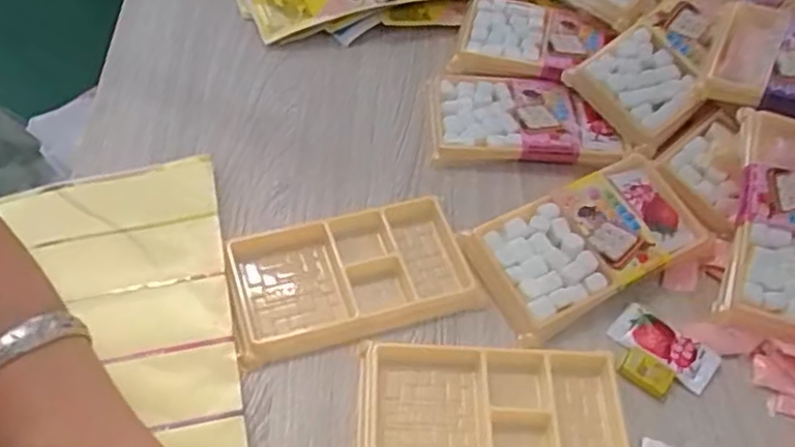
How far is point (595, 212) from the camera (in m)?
0.417
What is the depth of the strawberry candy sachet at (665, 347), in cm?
40.1
